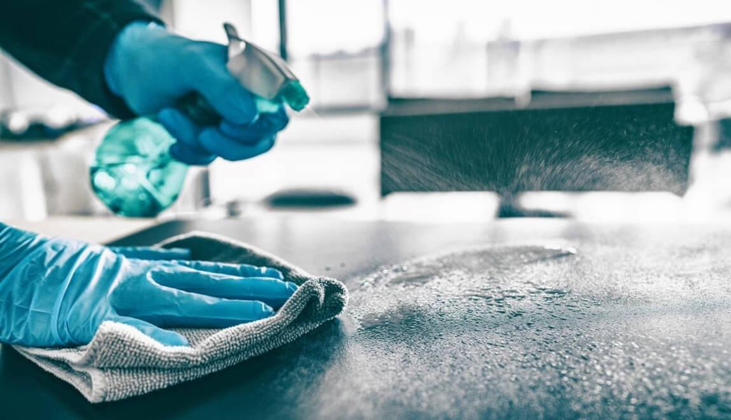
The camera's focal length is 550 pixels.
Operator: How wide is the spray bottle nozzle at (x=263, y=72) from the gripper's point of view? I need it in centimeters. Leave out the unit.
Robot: 3.3
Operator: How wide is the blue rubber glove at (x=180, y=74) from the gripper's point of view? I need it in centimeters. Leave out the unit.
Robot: 8.8
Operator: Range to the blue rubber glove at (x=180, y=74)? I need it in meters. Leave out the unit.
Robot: 0.469
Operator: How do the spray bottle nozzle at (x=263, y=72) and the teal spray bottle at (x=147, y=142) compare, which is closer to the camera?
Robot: spray bottle nozzle
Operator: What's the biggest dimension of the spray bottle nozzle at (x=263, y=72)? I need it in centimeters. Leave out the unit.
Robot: 8.4
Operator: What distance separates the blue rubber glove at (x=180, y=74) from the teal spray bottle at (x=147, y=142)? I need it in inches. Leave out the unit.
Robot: 2.9
